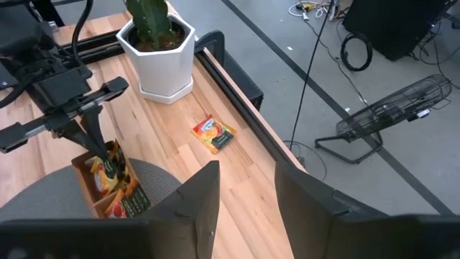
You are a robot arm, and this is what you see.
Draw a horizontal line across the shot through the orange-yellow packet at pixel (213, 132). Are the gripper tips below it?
yes
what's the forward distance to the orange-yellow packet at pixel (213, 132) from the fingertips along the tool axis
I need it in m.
0.355 m
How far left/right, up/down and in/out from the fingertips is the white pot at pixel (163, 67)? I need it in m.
0.133 m left, 0.013 m up, 0.355 m forward
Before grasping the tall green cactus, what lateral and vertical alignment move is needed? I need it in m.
0.143 m left, 0.107 m up
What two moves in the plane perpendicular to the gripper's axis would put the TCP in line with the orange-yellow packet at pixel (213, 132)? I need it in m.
0.042 m left, 0.118 m down
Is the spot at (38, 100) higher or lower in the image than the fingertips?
higher
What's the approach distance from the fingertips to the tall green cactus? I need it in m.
0.329 m
